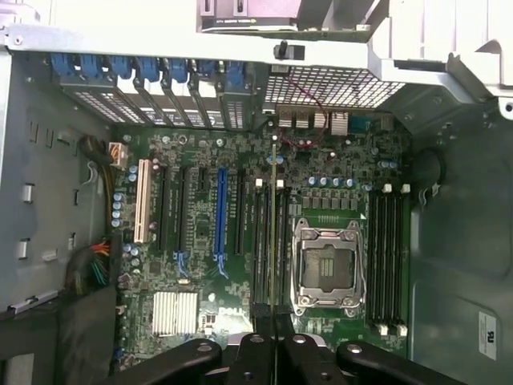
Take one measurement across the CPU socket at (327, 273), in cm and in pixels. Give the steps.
Physical span ≈ 8.3 cm
Edge pixels: (327, 228), (327, 307)
Apparent span = 307 - 228 = 79 px
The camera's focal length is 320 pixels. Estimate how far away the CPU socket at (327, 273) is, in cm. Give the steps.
Distance = focal length · physical span / apparent span = 320 · 8.3 / 79 = 33.6 cm
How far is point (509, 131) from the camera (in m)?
0.21
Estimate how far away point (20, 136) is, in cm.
20.5
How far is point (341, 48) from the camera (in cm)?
19.8
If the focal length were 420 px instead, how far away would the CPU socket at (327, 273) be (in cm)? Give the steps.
Distance = focal length · physical span / apparent span = 420 · 8.3 / 79 = 44.1 cm
